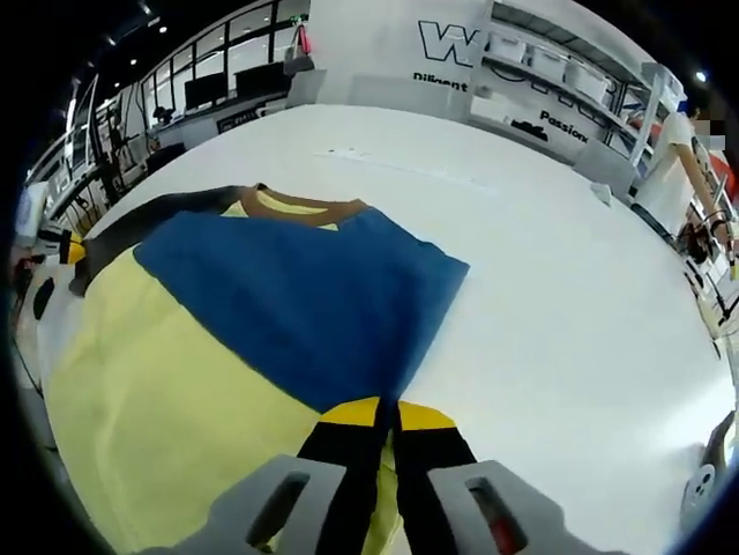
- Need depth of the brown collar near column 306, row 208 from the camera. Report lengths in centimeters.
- ~22.2 cm
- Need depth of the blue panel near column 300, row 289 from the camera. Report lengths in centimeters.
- ~14.9 cm
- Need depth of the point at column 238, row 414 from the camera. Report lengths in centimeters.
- ~10.4 cm
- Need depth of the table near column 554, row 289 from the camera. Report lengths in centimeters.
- ~19.0 cm
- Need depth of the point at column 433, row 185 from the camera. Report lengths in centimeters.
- ~29.0 cm
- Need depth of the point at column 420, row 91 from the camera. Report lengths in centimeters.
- ~77.3 cm
